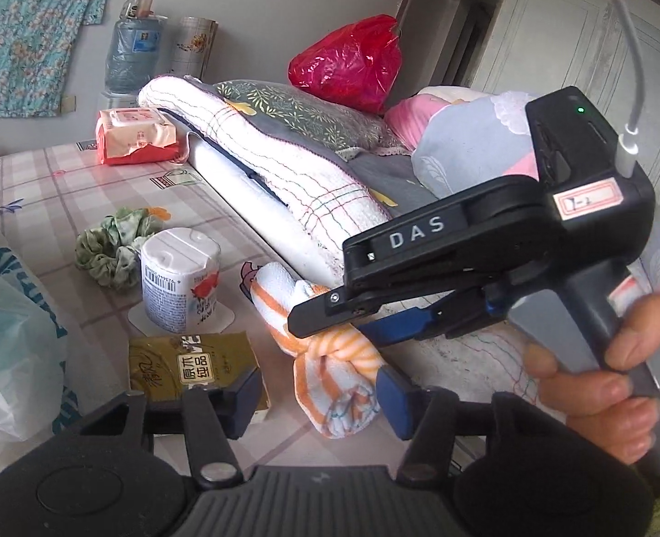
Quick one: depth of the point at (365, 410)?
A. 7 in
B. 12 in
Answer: A. 7 in
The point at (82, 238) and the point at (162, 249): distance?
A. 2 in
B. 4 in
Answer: B. 4 in
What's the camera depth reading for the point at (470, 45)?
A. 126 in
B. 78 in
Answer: A. 126 in
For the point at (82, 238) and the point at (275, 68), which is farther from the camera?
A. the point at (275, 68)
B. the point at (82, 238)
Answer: A. the point at (275, 68)
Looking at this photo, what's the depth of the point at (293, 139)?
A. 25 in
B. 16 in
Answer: B. 16 in
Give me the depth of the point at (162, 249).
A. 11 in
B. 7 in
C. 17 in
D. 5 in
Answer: B. 7 in
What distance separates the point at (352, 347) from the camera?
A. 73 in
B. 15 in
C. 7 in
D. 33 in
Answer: C. 7 in
